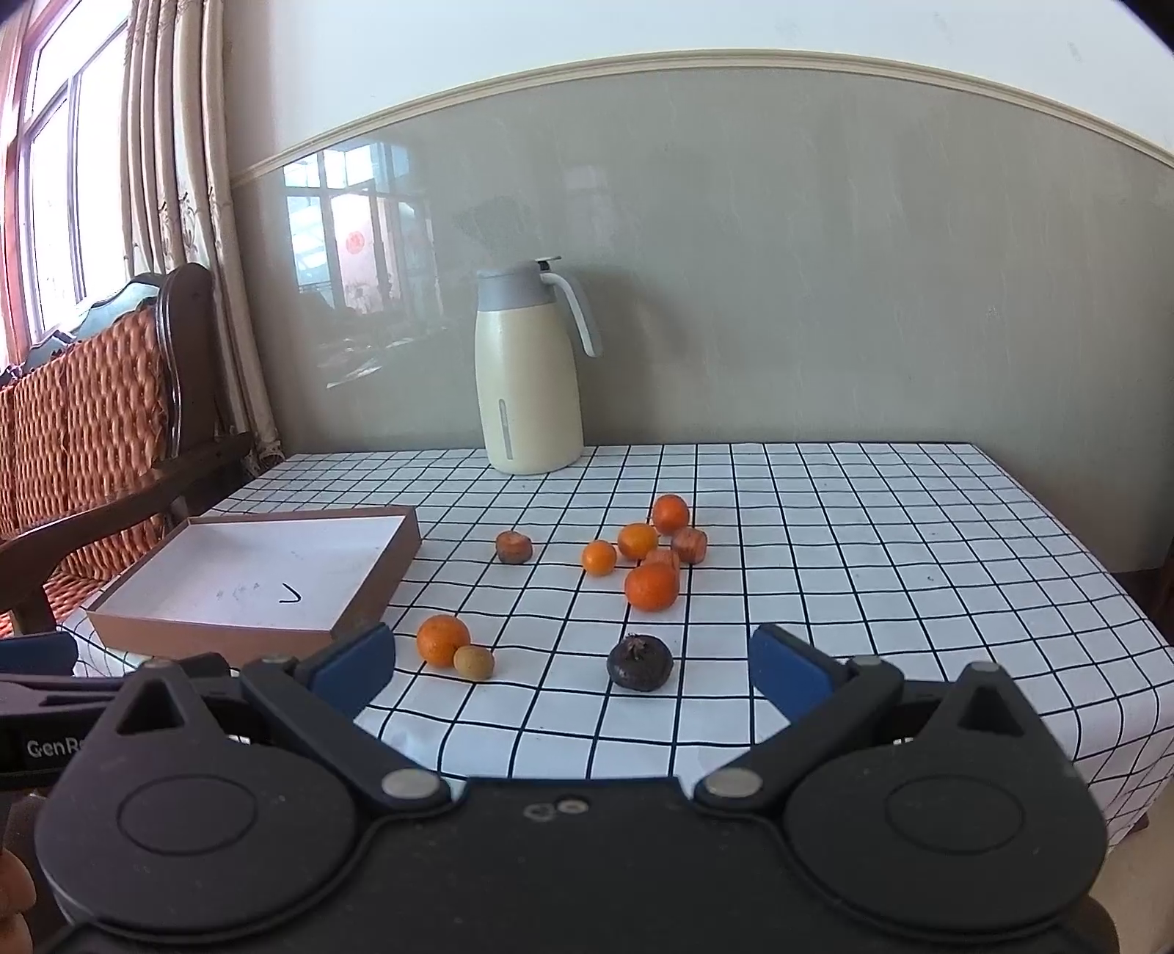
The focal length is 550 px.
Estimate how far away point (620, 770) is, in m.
0.287
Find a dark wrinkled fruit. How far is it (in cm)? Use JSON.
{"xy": [642, 660], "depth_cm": 34.3}
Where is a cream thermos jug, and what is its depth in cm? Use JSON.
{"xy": [527, 385], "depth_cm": 66.9}
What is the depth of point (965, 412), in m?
0.667
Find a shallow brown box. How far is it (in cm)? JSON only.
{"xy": [246, 588], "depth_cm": 50.2}
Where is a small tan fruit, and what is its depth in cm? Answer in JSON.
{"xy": [475, 660], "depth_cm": 36.4}
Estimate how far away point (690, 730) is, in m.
0.309
